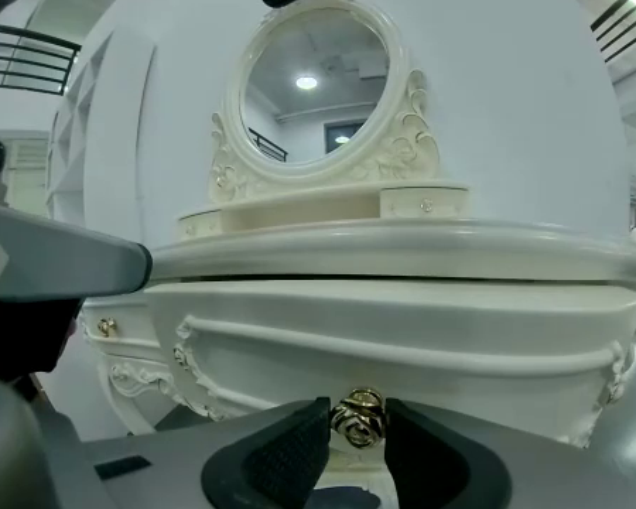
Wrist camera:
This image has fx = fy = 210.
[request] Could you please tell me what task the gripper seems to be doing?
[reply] Opening or closing a drawer
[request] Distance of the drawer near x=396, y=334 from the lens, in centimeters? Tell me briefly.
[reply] Depth: 8.8 cm.
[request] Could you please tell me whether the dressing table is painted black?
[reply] No, the dressing table is a creamy white.
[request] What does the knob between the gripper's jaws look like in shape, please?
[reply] It is shaped like a rose.
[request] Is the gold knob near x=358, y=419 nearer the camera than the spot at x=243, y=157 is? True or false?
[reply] true
